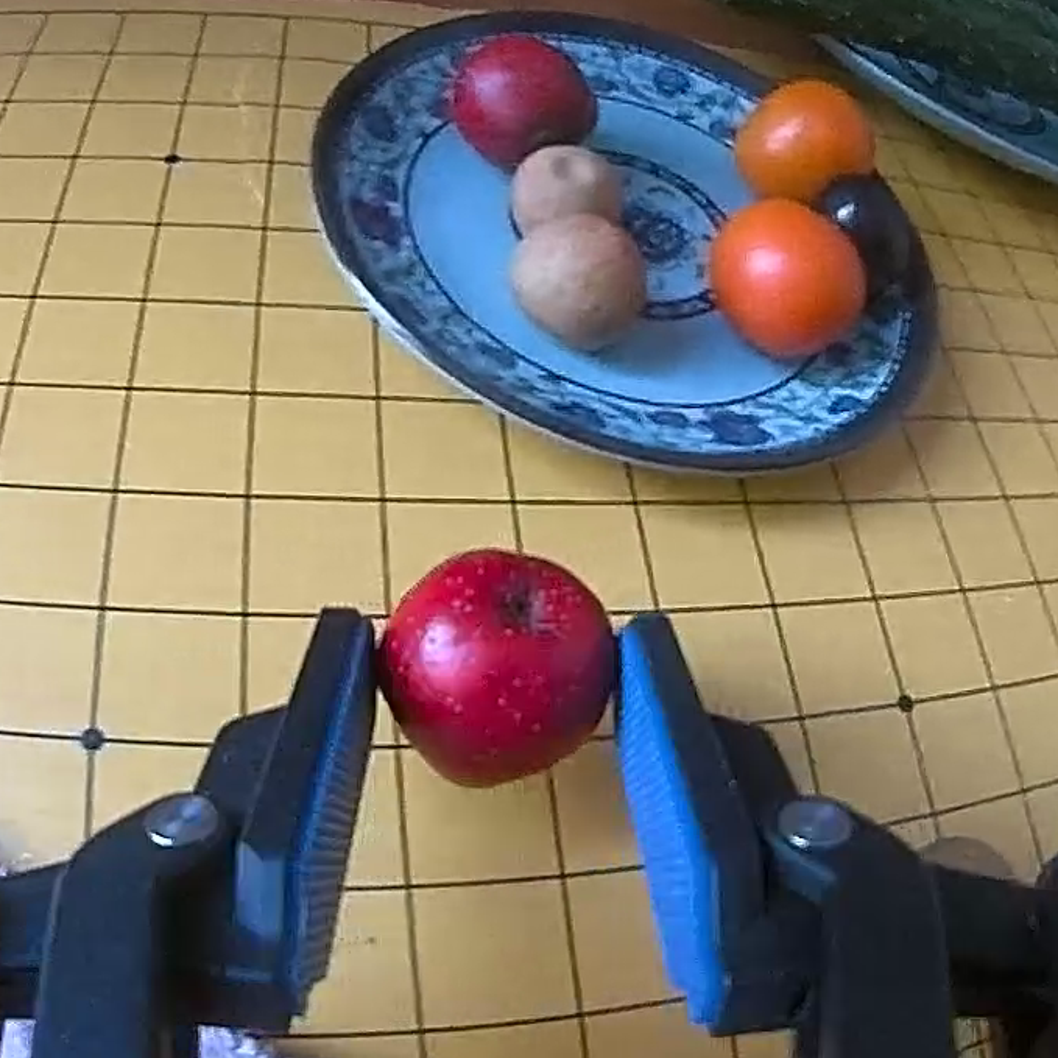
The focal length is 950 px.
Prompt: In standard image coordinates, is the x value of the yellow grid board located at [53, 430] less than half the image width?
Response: yes

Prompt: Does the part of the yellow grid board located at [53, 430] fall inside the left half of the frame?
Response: yes

